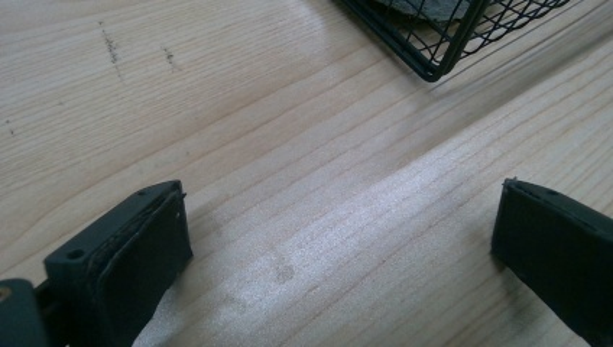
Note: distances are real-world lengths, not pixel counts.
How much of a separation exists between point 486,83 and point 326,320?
4.33 inches

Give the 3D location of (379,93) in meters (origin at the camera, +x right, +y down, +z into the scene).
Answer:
(0.029, -0.032, 0.124)

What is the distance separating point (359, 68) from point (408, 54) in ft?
0.07

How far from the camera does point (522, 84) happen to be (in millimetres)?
126

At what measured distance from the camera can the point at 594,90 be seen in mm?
124

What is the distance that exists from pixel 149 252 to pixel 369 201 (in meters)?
0.07

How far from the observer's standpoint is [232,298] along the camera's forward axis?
0.09 meters

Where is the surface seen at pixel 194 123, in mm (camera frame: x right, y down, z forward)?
(-42, -19, 118)

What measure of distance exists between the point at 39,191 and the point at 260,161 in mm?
75

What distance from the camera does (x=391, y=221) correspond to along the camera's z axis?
0.331ft

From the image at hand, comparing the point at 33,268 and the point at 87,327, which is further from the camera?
the point at 33,268

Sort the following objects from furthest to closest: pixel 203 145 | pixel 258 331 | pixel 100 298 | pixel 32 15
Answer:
pixel 32 15 > pixel 203 145 > pixel 258 331 > pixel 100 298

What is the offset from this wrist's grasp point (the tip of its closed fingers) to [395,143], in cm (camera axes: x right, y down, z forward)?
(2.3, -1.8, 0.0)

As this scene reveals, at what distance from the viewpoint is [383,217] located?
10.1 centimetres

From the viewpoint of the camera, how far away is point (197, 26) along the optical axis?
5.53 inches

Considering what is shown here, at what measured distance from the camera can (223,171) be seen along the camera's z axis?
0.11 meters

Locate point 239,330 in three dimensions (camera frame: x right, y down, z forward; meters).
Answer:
(-0.019, 0.044, 0.087)

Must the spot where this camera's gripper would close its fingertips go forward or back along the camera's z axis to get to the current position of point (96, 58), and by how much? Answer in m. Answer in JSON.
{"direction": "forward", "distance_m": 0.018}

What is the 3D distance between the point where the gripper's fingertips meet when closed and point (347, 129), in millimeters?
25

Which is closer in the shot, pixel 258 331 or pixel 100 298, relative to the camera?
pixel 100 298

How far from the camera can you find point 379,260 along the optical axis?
0.10 metres

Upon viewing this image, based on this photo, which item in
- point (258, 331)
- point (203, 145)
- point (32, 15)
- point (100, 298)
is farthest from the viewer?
point (32, 15)

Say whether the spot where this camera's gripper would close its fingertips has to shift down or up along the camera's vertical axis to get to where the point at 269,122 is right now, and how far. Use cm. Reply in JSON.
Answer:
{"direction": "up", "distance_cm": 2.7}

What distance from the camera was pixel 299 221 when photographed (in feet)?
0.33

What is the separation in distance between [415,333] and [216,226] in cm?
6.7

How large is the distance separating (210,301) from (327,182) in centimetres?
5.1
